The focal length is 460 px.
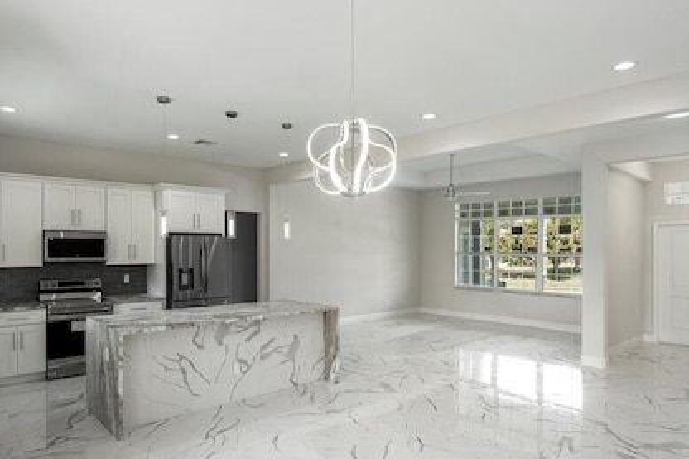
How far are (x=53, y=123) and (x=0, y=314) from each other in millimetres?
2169

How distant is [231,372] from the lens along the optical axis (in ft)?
14.1

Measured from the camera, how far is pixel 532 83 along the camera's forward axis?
4174 millimetres

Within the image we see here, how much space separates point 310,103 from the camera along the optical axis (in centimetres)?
454

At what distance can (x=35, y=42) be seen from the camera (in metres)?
3.06

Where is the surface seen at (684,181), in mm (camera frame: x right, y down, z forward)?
(4966, -695, 7315)

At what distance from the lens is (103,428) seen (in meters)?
3.61

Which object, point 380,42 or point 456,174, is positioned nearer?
point 380,42

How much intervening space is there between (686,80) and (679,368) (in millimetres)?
3778

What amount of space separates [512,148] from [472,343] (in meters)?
2.98

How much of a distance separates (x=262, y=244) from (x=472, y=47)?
17.3ft

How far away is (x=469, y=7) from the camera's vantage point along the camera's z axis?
2.84 meters

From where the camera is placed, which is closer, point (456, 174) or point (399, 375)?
point (399, 375)

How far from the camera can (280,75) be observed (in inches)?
149

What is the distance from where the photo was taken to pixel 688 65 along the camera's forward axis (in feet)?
12.6

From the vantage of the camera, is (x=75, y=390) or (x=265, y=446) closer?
(x=265, y=446)

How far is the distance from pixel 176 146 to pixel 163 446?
4167 mm

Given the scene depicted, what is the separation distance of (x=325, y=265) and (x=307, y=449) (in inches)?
217

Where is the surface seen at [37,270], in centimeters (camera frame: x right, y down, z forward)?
(-389, 52, 549)

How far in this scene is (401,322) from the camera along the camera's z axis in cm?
929

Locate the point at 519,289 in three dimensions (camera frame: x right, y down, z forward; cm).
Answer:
(332, 116, 922)

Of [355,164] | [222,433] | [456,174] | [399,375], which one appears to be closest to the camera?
[355,164]

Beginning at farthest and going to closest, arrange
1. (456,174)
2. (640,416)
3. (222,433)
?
(456,174), (640,416), (222,433)
